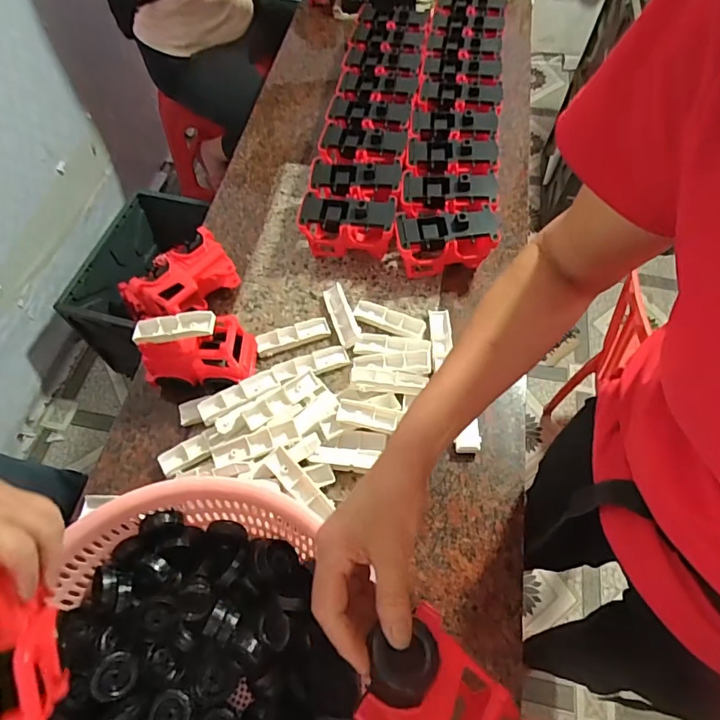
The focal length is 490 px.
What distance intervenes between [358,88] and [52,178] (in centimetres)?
90.5

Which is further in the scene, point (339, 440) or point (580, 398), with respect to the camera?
point (580, 398)

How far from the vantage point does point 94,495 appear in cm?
64.6

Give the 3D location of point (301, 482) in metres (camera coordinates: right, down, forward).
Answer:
(-0.075, 0.158, 0.629)

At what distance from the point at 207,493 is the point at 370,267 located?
46.2 centimetres

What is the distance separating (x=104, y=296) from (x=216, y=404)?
0.809m

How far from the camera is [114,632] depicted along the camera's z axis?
1.706 feet

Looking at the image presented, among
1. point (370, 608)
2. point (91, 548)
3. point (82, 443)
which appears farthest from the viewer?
point (82, 443)

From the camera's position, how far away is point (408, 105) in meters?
0.885

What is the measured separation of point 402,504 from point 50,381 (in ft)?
4.638

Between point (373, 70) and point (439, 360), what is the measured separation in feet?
2.047

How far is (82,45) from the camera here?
1418 mm

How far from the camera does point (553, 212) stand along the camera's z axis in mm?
1606

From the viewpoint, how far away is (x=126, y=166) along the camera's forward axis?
1.724 metres

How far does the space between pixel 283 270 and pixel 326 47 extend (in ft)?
2.283

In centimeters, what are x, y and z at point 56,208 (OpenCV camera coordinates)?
(-82.8, -41.5, 133.2)

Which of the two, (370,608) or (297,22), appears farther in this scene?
(297,22)

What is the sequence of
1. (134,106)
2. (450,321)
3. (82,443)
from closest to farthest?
(450,321)
(82,443)
(134,106)

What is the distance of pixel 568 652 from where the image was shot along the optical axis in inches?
31.75

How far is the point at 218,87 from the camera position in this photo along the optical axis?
4.163ft

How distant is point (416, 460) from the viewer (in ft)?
1.109

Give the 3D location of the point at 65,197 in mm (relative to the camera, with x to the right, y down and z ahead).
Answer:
(-826, -455, 1366)

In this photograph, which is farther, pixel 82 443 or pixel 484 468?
pixel 82 443
